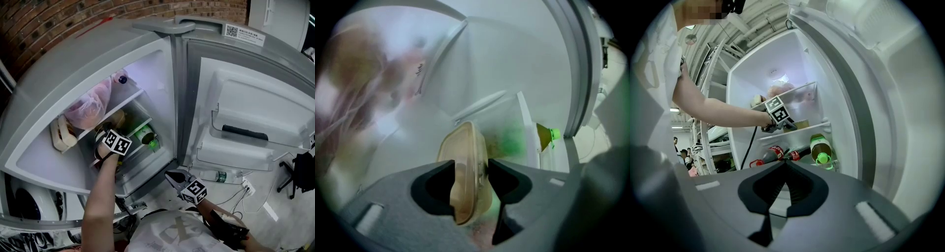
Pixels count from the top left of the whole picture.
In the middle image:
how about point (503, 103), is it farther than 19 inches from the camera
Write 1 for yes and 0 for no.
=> 0
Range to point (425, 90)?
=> Close to 8.5 inches.
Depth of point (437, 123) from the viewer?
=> It's about 10.7 inches away.
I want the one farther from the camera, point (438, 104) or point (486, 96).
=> I think point (438, 104).
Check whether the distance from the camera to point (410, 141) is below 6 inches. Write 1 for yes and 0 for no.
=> 0
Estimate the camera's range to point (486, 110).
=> I'd estimate 8.9 inches.
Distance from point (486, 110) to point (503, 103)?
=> I get 2.1 inches.
